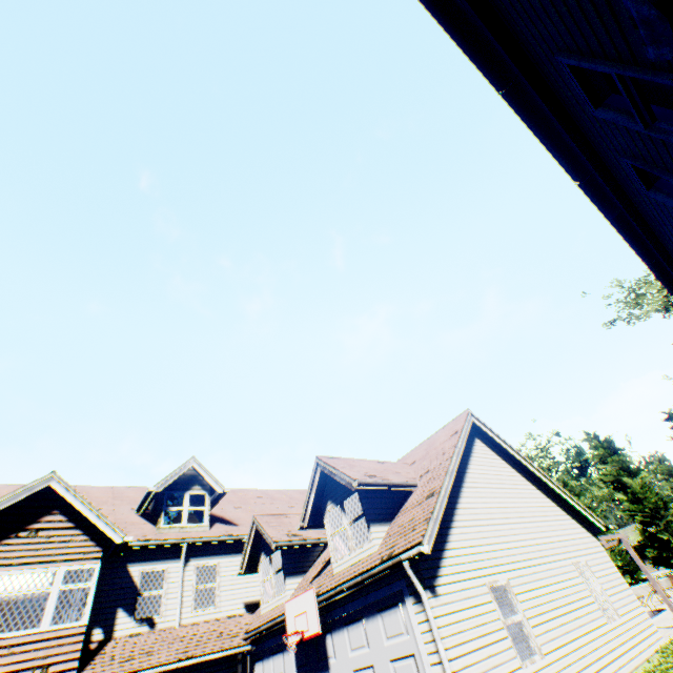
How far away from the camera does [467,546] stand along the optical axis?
891 centimetres

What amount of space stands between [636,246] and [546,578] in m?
9.36

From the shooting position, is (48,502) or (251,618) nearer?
(48,502)

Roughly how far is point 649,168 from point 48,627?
17.3 m

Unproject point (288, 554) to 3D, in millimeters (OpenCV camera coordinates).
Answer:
(-1788, 8156, 12578)

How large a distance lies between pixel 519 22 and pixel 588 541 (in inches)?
633

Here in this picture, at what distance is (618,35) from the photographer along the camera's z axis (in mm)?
2736

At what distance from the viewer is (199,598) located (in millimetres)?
15062

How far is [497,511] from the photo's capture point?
10.7 m

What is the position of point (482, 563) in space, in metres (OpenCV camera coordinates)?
(3.81, 5.92, 8.80)

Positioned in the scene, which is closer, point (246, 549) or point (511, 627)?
point (511, 627)

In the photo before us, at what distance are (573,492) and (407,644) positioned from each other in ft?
130

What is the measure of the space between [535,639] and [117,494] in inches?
728

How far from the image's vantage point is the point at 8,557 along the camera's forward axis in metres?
10.3

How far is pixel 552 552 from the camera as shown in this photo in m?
10.9

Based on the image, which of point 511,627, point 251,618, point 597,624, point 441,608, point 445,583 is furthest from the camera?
point 251,618

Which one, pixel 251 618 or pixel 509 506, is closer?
pixel 509 506

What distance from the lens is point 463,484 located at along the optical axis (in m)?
10.6

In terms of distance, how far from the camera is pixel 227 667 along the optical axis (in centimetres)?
1220

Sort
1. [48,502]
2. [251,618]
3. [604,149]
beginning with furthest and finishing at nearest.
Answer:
[251,618], [48,502], [604,149]

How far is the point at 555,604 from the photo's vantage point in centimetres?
931

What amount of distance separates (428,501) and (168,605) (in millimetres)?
10849

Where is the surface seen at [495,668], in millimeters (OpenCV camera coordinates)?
(3314, 6902, 7000)
